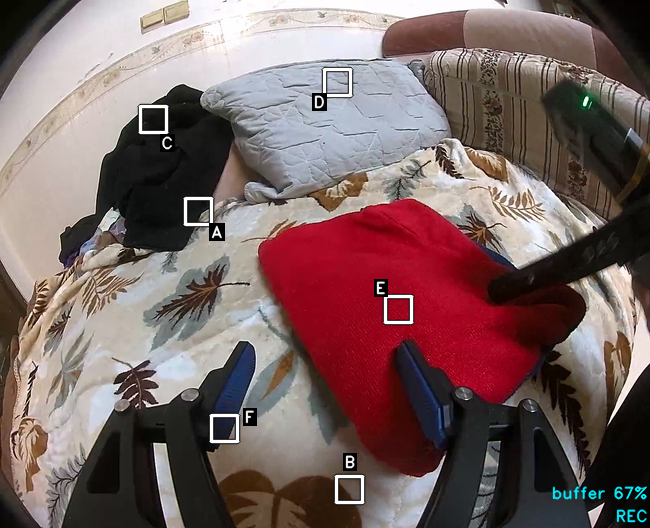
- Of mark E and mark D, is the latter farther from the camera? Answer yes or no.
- Yes
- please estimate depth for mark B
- Depth: 11.8cm.
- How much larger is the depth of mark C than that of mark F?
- I'd say 39.1cm.
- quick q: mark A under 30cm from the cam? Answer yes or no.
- No
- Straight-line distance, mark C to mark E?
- Roughly 76.6cm.
